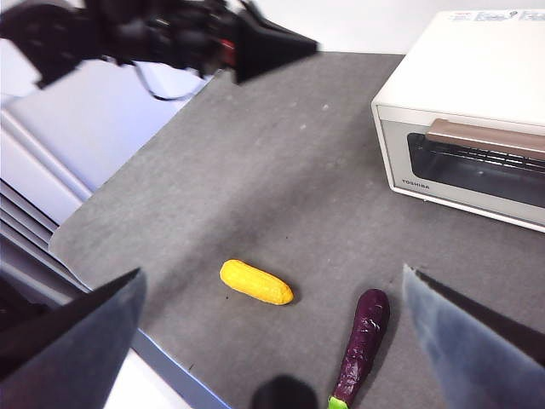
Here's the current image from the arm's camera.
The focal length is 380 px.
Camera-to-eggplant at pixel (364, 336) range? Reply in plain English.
Close to 46.8 cm.
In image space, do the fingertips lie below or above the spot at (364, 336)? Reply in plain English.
The fingertips appear above the spot at (364, 336) in the picture.
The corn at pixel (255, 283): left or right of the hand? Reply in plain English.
Going by the photo, left.
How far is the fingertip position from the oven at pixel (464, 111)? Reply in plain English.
Close to 36.9 cm.
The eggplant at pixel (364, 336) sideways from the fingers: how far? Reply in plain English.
Best guess: 10.4 cm right.
